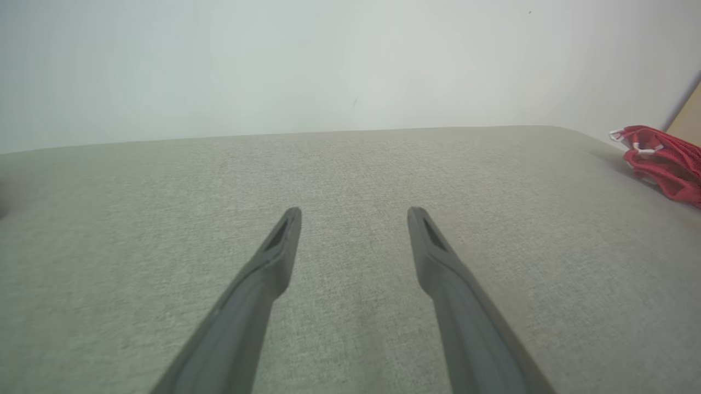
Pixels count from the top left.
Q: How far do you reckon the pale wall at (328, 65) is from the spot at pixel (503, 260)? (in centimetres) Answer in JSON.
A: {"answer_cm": 45.0}
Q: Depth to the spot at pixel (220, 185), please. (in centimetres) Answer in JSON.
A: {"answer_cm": 23.2}
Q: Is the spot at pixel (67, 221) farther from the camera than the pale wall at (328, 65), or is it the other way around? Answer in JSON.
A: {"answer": "pale wall at (328, 65)"}
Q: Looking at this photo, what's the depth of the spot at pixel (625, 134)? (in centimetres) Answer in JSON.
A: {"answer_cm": 34.8}
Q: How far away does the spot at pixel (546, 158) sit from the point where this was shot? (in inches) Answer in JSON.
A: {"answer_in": 13.8}
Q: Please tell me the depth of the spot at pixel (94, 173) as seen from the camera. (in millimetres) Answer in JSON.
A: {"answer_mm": 242}
